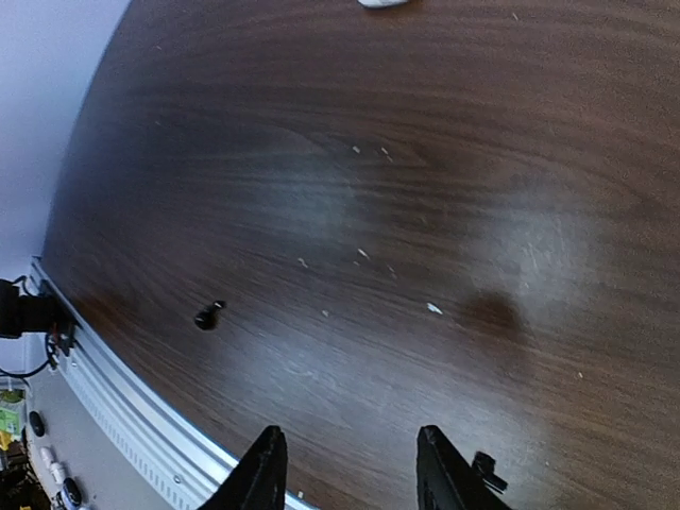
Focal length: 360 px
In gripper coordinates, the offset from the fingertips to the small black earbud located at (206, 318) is 12.4 cm to the left, 8.5 cm down and 18.7 cm forward.
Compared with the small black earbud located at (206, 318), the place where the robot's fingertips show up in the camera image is lower.
